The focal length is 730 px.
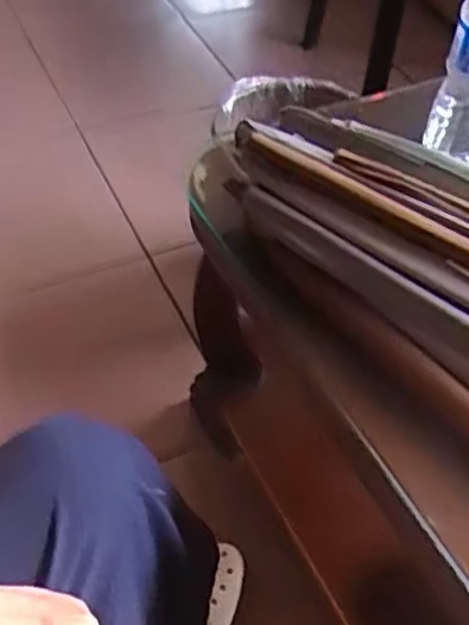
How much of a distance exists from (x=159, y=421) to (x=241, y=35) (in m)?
1.96

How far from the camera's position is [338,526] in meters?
0.91

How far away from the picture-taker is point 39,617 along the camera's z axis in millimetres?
350

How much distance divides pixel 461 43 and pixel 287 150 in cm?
19.8

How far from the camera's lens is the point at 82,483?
0.47m

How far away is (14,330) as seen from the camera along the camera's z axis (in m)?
1.38

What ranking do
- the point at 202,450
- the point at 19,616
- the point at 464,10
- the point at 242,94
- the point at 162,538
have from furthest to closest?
the point at 242,94 → the point at 202,450 → the point at 464,10 → the point at 162,538 → the point at 19,616

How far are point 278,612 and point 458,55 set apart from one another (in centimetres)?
67.8

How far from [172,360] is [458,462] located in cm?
90.0

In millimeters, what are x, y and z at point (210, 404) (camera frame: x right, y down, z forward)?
(-38, 148, 1168)

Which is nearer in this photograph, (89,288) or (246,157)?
(246,157)

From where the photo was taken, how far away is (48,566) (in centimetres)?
45.7

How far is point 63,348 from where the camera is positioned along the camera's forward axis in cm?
139.9

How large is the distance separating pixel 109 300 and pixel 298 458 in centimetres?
51.5

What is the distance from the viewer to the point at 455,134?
29.70 inches

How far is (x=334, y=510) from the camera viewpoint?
3.014ft

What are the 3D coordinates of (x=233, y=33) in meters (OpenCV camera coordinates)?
(-0.005, -1.041, 2.713)

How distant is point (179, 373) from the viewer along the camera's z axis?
1432 mm

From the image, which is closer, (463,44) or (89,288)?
(463,44)

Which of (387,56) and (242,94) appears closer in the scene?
(242,94)

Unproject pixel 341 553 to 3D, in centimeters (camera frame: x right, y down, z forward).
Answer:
(13.3, 29.9, 90.6)

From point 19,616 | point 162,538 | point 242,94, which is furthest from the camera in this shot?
point 242,94

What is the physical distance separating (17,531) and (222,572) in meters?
0.48
